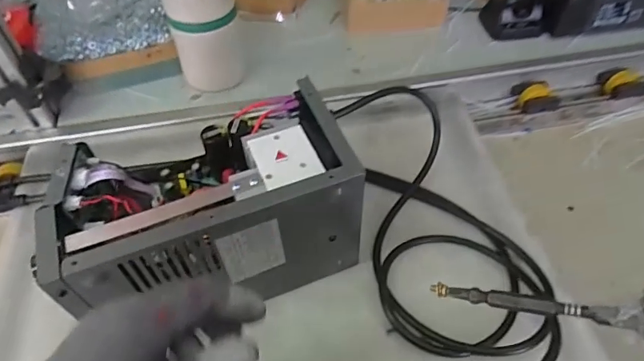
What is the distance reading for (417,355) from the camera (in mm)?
426

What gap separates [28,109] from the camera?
0.606m

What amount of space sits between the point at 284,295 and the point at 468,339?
0.181 m

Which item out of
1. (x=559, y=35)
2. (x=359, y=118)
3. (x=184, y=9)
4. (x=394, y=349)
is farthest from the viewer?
(x=559, y=35)

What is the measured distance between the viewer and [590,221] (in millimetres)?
596

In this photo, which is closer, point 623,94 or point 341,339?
point 341,339

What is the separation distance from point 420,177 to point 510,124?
24.7 cm

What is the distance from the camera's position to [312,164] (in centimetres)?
39.2

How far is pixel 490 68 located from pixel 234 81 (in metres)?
0.394

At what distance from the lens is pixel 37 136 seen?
636 millimetres

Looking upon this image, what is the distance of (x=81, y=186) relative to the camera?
0.384 metres

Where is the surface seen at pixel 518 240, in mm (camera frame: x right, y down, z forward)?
(217, 67, 497)

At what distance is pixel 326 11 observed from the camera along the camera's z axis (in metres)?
0.806

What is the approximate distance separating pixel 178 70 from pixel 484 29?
508 millimetres

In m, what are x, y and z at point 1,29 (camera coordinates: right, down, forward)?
(-0.377, -0.177, 0.538)

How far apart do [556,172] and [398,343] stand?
1.308 ft

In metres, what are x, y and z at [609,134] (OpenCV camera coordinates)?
(0.450, -0.072, 0.703)

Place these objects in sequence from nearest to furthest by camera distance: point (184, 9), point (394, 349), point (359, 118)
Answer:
point (394, 349) → point (184, 9) → point (359, 118)

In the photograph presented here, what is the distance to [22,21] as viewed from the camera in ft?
2.161

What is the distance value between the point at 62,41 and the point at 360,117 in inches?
17.12

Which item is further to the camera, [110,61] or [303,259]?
[110,61]

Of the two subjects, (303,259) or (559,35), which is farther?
(559,35)

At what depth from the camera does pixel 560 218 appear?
0.627 metres
